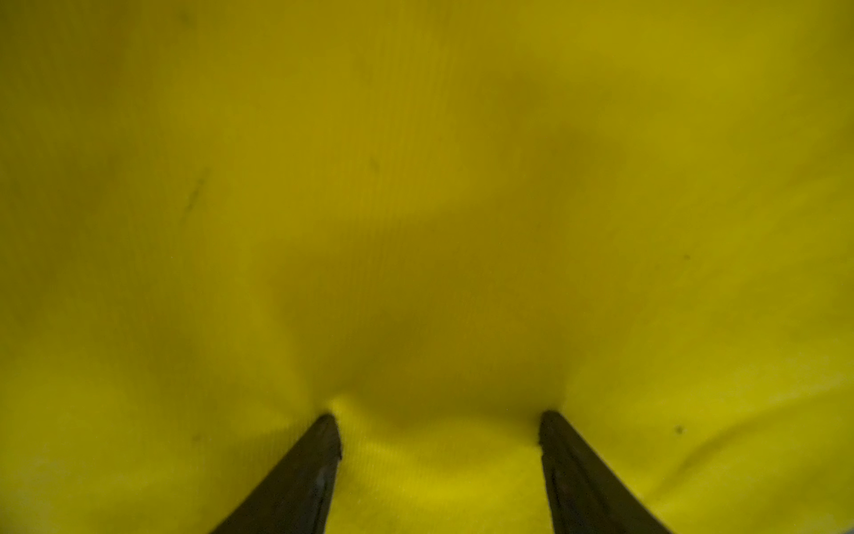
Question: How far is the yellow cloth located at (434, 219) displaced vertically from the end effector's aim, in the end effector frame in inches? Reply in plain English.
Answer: Go 2.5 inches up.

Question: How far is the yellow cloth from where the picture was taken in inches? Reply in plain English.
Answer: Close to 3.0 inches.

